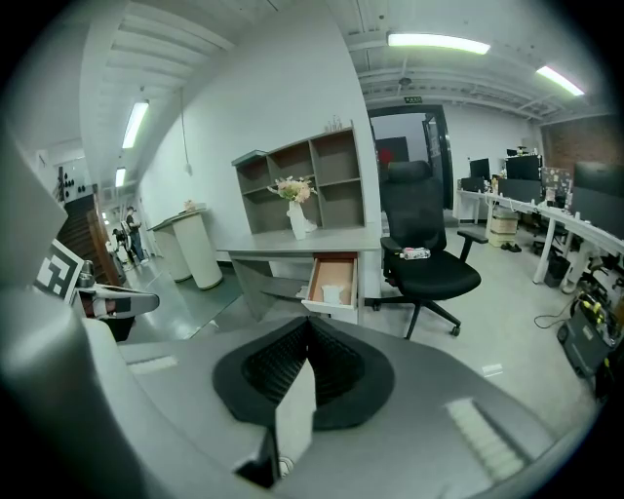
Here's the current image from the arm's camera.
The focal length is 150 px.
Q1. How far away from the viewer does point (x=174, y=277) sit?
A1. 56.7 inches

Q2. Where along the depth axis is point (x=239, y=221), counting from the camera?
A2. 51.5 inches

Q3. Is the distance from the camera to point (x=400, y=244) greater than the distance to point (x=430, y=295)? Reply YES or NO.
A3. YES

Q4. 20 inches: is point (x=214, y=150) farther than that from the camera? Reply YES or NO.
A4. YES

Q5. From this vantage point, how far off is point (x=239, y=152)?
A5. 41.2 inches

